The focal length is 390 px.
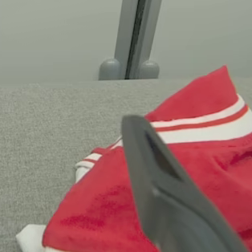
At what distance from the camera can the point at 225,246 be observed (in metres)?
0.07

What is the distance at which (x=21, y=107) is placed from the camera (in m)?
0.36

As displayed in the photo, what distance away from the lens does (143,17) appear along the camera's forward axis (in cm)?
73.9

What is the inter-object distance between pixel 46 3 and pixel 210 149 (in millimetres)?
539

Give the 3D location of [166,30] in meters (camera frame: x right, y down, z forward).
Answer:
(0.076, -0.179, 0.757)

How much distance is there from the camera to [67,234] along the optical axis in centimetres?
17.3

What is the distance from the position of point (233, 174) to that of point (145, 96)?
0.685ft

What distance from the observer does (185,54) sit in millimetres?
797

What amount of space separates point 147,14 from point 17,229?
57.8cm

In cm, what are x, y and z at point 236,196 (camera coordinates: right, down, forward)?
(5.1, 3.3, 19.8)

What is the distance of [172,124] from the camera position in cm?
21.6

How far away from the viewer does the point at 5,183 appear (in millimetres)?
262

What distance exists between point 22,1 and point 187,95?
0.51 m

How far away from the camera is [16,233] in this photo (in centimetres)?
23.0

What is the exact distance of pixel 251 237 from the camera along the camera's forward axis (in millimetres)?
203

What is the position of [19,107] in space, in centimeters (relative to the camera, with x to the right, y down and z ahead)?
(-9.8, -1.7, 35.8)

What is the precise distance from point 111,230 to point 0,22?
571 mm
